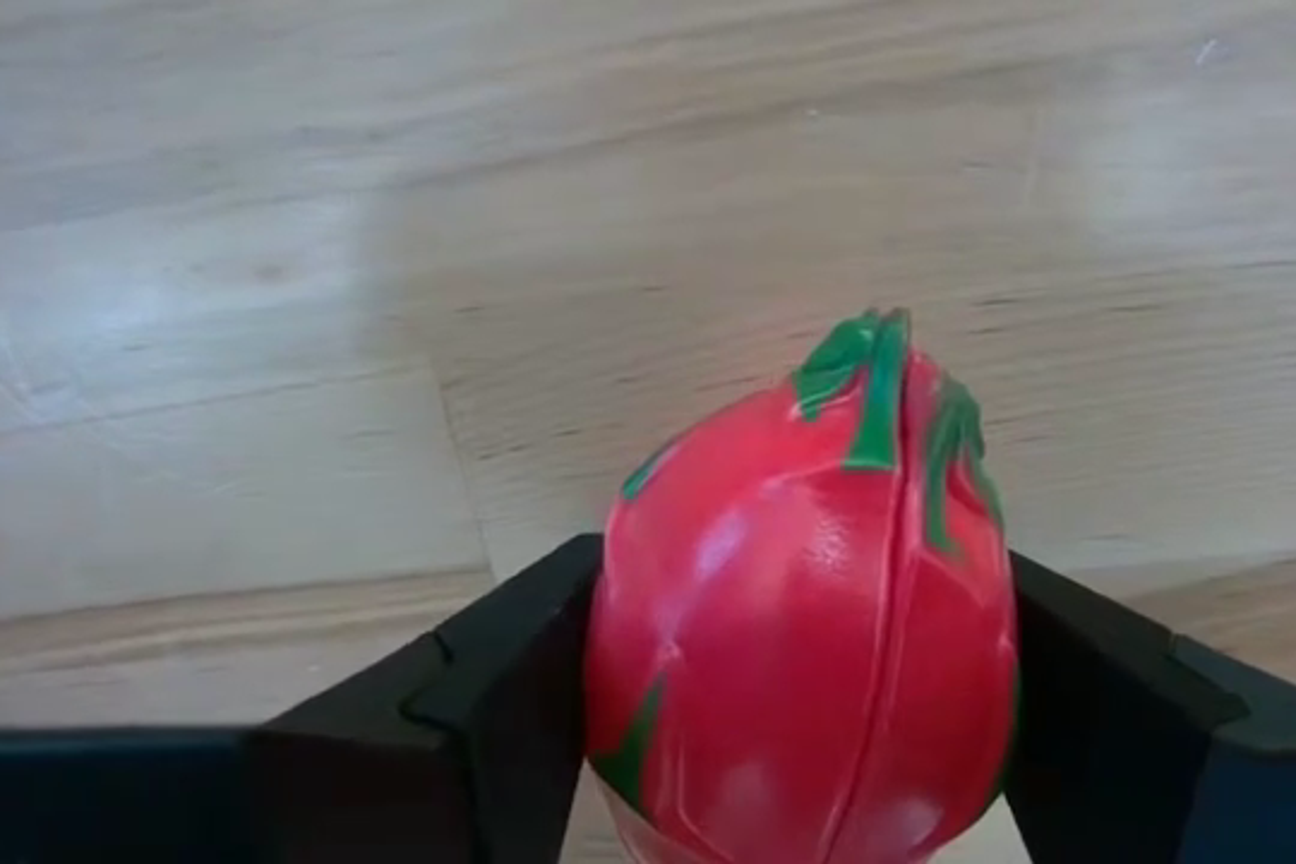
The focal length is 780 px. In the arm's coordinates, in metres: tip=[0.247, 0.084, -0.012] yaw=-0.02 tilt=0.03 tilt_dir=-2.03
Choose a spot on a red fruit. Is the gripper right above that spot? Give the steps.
Red fruit: pixel (805, 634)
Spot straight below the gripper: (793, 574)
Error right in the picture: about -0.001 m
Error up in the picture: about 0.015 m, ignoring height (the point only appears below the landing spot because of the viewpoint)
Picture right, in the arm's axes = (cos(yaw), sin(yaw)) = (cos(-0.02), sin(-0.02)) = (1.000, -0.020)
Picture up, in the arm's axes = (-sin(yaw), cos(yaw)) = (0.020, 1.000)
Move = error right * picture right + error up * picture up = -0.001 * (1.000, -0.020) + 0.015 * (0.020, 1.000) = (-0.001, 0.015) m
Goal = tip + move = (0.247, 0.084) + (-0.001, 0.015) = (0.246, 0.099) m
Length of the move = sqrt((-0.001)^2 + 0.015^2) = 0.015 m
Lined up (within 0.02 m)? 0.015 < 0.02, so yes
